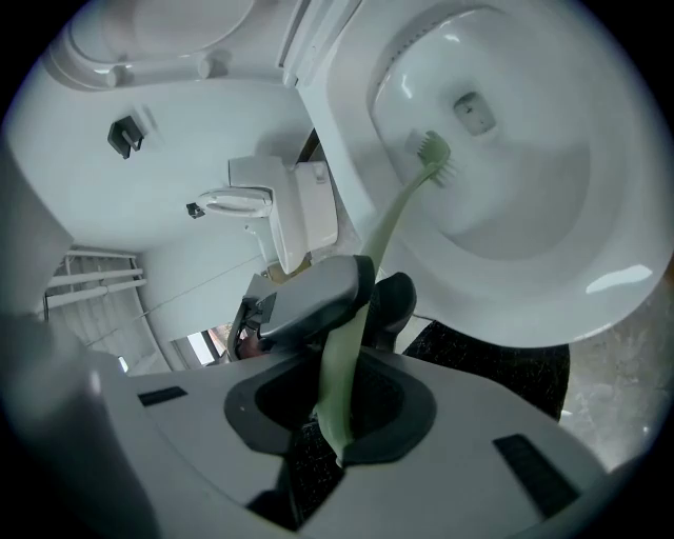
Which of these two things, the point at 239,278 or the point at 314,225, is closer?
the point at 314,225

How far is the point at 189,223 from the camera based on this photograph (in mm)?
1815

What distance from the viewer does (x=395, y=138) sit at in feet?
0.765

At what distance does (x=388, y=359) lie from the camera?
8.0 centimetres

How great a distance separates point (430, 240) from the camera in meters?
0.173

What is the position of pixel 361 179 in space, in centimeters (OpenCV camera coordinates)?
(3.5, -11.4, 18.5)

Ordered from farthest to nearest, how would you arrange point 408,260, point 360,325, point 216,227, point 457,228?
1. point 216,227
2. point 457,228
3. point 408,260
4. point 360,325

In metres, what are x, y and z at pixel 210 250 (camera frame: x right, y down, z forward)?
(-2.249, -0.342, 2.451)

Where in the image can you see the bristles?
(432, 156)

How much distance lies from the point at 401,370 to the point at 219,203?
122.7cm

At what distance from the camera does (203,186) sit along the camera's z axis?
108.9 cm

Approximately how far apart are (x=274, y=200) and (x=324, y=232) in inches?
16.10

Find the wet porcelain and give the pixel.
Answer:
(527, 191)

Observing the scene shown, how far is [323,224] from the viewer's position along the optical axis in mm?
1102

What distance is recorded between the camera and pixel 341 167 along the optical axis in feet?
0.674

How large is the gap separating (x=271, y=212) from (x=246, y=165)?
0.341m

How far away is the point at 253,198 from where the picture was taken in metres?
0.834

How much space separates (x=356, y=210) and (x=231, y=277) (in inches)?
125.26
